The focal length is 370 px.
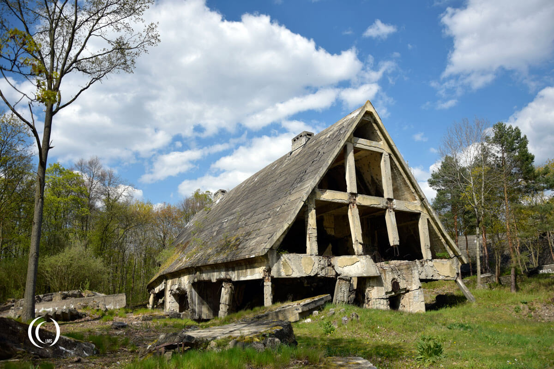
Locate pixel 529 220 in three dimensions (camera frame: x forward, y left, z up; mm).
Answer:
(29000, -19853, -2810)

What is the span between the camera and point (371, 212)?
15914 millimetres

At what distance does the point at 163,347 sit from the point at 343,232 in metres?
12.3

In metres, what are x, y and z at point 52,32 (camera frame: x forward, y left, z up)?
(11.12, 6.75, 4.60)

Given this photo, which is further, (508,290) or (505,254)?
(505,254)

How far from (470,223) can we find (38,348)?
37442 mm

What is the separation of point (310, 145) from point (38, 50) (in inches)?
414

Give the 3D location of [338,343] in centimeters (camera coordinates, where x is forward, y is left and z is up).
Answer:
(725, -121, -312)

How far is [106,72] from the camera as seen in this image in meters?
12.3

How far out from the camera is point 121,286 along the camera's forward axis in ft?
120

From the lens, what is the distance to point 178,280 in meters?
16.5

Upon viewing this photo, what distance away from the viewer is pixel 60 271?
21.4m

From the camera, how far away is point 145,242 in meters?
40.2

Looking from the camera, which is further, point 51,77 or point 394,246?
point 394,246

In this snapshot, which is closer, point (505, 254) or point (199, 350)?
point (199, 350)

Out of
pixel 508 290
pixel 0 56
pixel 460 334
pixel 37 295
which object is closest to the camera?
pixel 460 334

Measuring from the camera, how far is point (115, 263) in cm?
3503

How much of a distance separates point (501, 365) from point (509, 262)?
34.2 meters

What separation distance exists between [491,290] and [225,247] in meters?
14.2

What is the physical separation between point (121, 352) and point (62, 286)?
18.4 m

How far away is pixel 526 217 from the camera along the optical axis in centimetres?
3081

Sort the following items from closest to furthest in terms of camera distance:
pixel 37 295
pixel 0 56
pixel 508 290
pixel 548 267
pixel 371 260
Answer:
pixel 0 56
pixel 371 260
pixel 37 295
pixel 508 290
pixel 548 267

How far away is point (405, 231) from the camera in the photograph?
54.5 ft
